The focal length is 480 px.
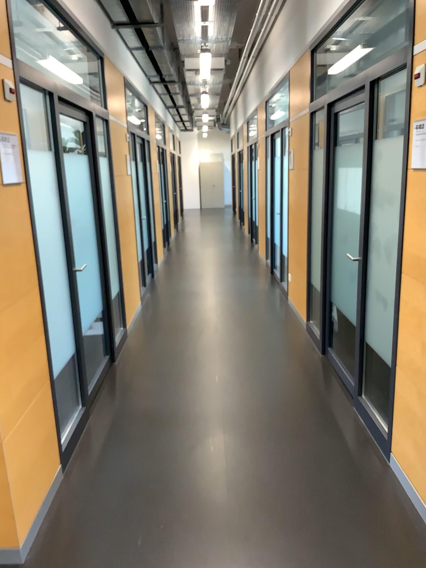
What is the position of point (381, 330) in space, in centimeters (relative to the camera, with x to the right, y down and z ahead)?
(93, 29, 260)

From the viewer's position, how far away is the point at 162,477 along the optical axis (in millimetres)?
2557

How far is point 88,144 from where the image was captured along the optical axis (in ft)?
12.0

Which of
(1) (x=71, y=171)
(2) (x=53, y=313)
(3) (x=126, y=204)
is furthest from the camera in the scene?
(3) (x=126, y=204)

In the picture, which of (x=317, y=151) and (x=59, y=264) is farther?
(x=317, y=151)

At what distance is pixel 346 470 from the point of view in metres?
2.58

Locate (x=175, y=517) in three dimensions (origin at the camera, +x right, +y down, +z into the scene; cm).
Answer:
(-17, 113, 225)

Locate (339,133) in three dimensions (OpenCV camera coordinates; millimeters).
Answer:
(922, -1046, 3443)

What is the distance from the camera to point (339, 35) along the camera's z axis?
11.1 ft

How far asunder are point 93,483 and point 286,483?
102cm

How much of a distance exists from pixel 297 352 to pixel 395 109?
240 centimetres

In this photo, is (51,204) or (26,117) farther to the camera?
(51,204)

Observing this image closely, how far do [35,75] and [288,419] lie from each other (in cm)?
251

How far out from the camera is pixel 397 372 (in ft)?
7.89

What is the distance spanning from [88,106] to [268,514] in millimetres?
2881

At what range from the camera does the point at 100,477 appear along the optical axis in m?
2.58

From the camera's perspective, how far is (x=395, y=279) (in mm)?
2371

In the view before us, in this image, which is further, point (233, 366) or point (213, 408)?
point (233, 366)

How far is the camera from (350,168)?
321 cm

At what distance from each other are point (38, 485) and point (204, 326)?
111 inches

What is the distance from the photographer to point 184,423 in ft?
10.1

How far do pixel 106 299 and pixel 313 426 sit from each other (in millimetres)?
2265

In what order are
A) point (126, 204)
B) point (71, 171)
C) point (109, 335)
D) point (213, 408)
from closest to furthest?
1. point (213, 408)
2. point (71, 171)
3. point (109, 335)
4. point (126, 204)
